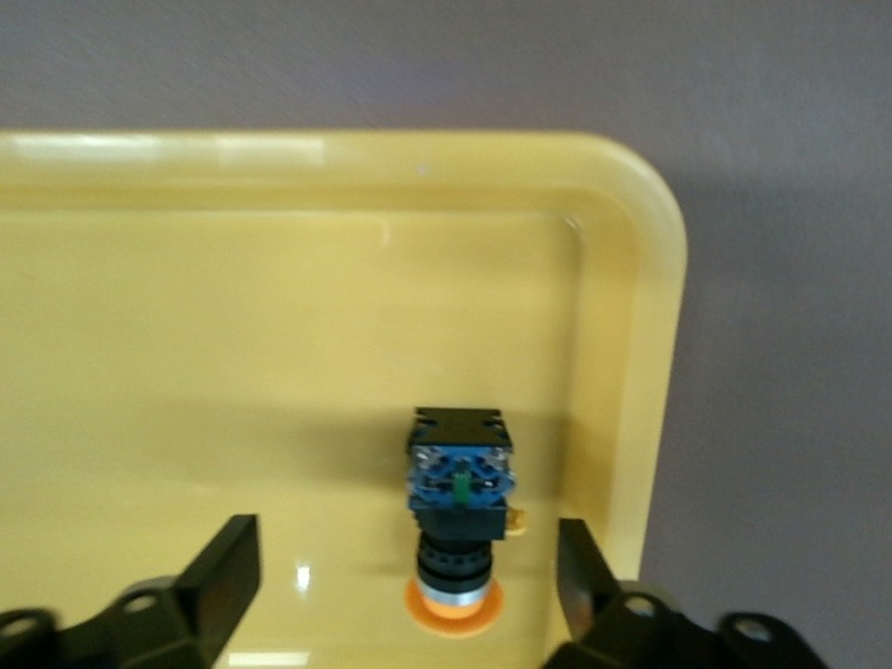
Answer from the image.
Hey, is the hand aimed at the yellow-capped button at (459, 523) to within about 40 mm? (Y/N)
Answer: Y
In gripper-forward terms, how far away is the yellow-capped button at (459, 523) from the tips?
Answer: ~18 mm
